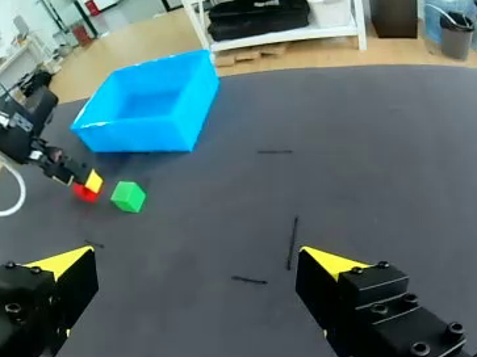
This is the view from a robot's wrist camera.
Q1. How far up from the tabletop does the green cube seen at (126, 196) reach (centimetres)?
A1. about 2.8 cm

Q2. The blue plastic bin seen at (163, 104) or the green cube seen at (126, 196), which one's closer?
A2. the green cube

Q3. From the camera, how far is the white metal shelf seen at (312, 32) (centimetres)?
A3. about 159.1 cm

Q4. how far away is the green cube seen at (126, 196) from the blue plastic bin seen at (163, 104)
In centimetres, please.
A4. about 22.1 cm

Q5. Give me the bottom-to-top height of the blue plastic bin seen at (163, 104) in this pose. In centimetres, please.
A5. about 7.3 cm

